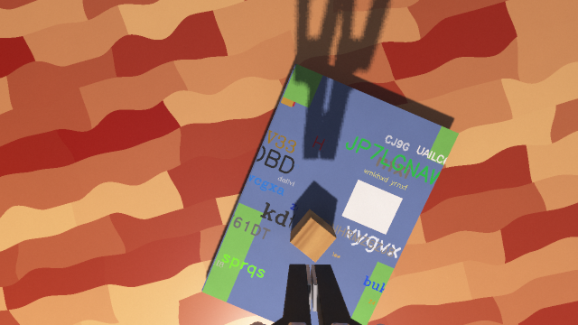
What translation, sideways and vertical only, points the jaws at pixel [357, 282]?
Answer: Just 42 mm right and 39 mm down.
In the wrist camera image, what side-to-side and up-down translation aligns the tool tip with the block?
Answer: The offset is 5 mm right and 8 mm up.
Is the closest approach of the TCP's axis to the book within 20 mm?
Answer: No
Along the approach direction, how far must the gripper still advance to reach the block?
Answer: Roughly 45 mm ahead of the tips.
Which is closer to the end-of-arm tool, pixel [122, 280] or pixel [564, 129]?
Answer: Pixel [122, 280] — that one's closer.
